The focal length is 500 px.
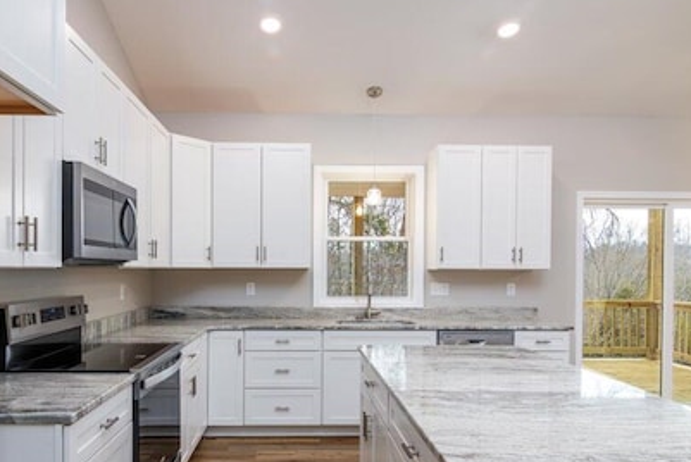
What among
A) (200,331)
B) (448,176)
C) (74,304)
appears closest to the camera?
(74,304)

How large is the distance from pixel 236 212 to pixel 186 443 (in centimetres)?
184

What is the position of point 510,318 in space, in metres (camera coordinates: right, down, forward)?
(1.46, 0.80, 4.59)

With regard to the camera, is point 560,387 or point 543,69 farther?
point 543,69

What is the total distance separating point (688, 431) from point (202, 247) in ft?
10.9

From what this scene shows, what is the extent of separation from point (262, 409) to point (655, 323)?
146 inches

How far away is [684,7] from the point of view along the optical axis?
386 cm

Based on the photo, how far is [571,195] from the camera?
4.77m

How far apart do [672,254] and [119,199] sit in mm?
4779

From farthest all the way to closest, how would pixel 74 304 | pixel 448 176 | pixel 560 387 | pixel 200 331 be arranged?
pixel 448 176
pixel 200 331
pixel 74 304
pixel 560 387

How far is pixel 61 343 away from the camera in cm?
244

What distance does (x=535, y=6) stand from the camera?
147 inches

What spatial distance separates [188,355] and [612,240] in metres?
3.96

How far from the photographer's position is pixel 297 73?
4157 mm

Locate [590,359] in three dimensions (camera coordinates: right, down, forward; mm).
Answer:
(2271, 1227, 4854)

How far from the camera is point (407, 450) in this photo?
161 centimetres

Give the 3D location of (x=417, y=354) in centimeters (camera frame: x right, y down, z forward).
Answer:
(35, 63, 252)

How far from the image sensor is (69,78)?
7.02ft

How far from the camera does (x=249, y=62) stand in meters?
4.03

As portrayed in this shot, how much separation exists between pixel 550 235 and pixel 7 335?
4046 millimetres

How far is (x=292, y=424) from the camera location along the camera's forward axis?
378 cm

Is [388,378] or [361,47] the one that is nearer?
[388,378]

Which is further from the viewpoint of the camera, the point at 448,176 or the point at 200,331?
the point at 448,176
